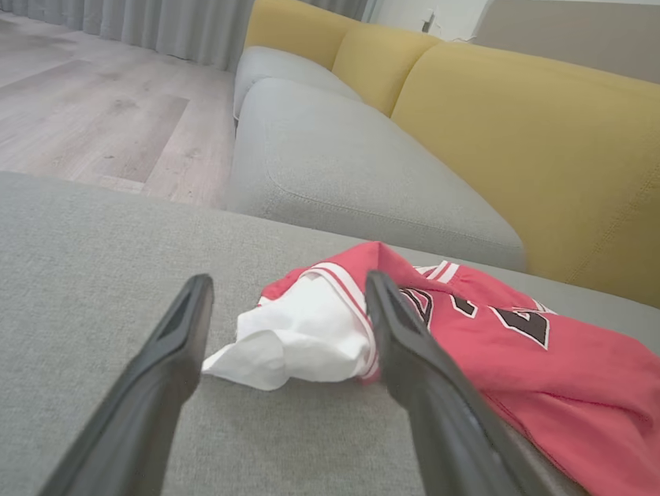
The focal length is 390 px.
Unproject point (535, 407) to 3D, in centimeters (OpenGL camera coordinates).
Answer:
(13.5, -10.6, -26.6)

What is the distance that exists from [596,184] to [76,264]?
0.848 m

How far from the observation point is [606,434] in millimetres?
257

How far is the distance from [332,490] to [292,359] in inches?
2.84

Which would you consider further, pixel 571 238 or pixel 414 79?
pixel 414 79

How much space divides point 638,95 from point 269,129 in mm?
720

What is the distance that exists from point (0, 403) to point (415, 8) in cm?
282.9

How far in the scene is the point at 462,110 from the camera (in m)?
1.210

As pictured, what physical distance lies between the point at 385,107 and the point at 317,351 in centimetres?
170.7

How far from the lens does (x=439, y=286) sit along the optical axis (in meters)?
0.326

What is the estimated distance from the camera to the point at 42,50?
2119 millimetres

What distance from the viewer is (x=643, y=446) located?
265 millimetres

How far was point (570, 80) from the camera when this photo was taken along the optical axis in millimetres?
897

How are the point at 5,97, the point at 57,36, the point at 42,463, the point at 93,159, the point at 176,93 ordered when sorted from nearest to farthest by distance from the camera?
the point at 42,463, the point at 93,159, the point at 5,97, the point at 176,93, the point at 57,36

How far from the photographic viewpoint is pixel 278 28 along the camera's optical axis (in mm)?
2579

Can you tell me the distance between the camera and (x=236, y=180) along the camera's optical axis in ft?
2.723

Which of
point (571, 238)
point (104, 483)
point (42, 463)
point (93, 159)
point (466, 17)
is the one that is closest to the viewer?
point (104, 483)

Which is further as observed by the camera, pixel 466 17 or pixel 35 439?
pixel 466 17

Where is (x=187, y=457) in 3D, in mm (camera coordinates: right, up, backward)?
(-70, -104, -182)

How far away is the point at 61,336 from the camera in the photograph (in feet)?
0.693

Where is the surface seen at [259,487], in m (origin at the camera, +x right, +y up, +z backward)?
(-0.034, -0.117, -0.183)

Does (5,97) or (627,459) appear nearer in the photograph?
(627,459)

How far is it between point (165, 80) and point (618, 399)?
2717 millimetres
